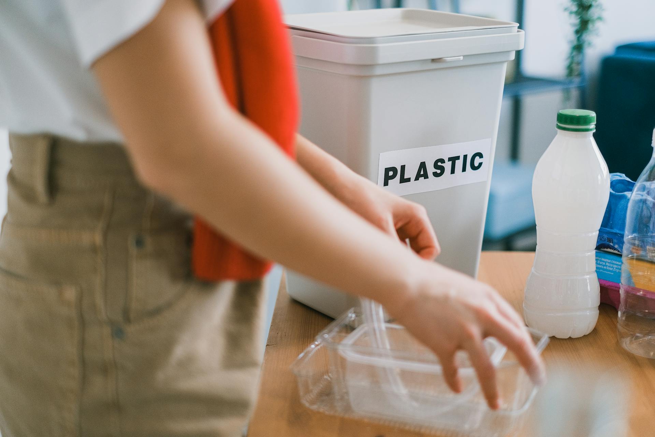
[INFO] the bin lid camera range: 1.077 metres.
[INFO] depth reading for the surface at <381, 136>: 0.932 metres.
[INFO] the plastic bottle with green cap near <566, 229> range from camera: 0.979 metres.
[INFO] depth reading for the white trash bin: 0.944 metres.
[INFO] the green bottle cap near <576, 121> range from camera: 0.934 metres.
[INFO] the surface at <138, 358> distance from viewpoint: 0.690 metres.
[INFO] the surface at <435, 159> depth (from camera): 0.976 metres.
